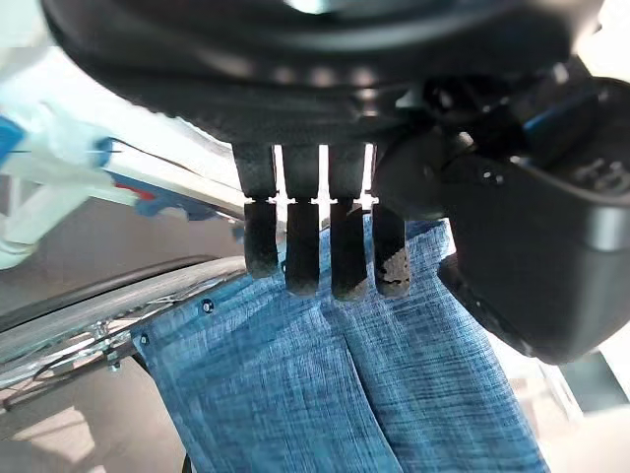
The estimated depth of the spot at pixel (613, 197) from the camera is 4.9 centimeters.
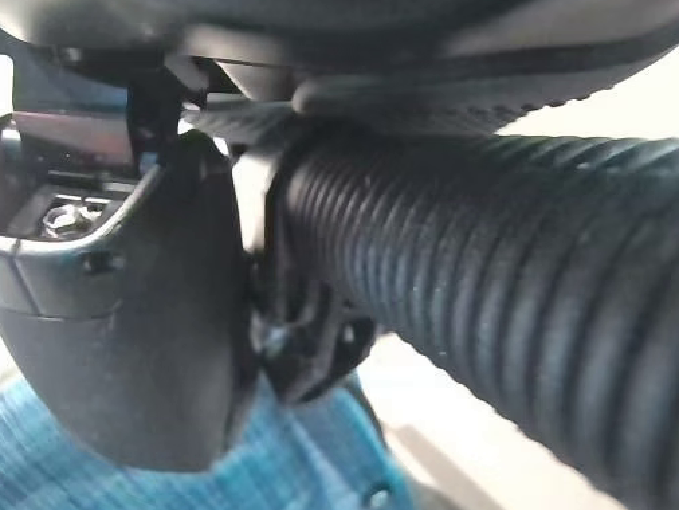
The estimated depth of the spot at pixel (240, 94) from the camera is 7.5 centimeters.
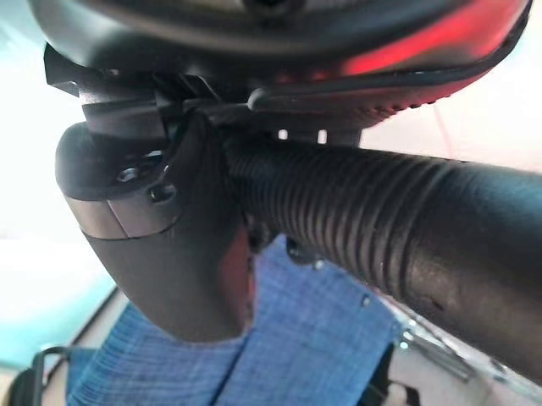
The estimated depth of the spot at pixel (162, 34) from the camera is 4.1 centimeters.
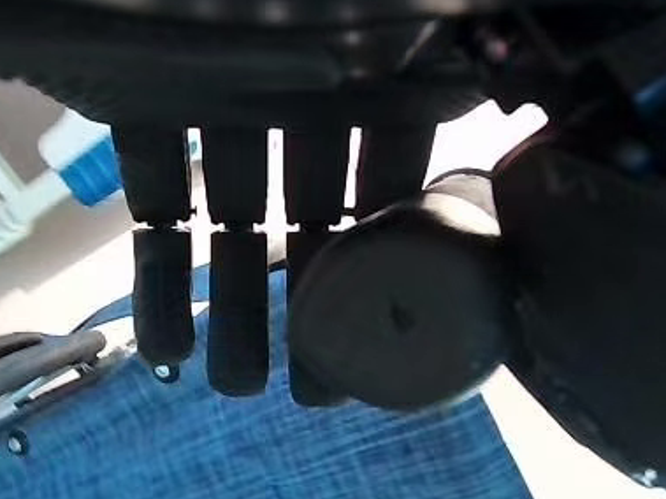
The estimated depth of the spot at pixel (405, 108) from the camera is 8.2 centimeters.
